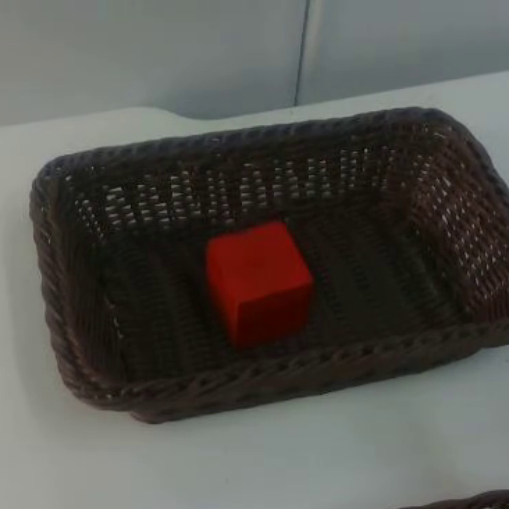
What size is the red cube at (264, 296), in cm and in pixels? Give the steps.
Real size ≈ 6.8 cm
Opposite edges: (244, 231), (277, 337)
Size in pixels = sqrt((277 - 244)^2 + (337 - 231)^2) = 111 px
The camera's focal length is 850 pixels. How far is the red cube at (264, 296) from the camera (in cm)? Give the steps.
Depth = focal length * real size / size in pixels = 850 * 6.8 / 111 = 52.1 cm
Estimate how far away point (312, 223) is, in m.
0.594
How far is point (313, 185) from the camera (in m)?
0.586
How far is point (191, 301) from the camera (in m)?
0.548
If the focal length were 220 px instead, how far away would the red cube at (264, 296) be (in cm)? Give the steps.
Depth = focal length * real size / size in pixels = 220 * 6.8 / 111 = 13.5 cm
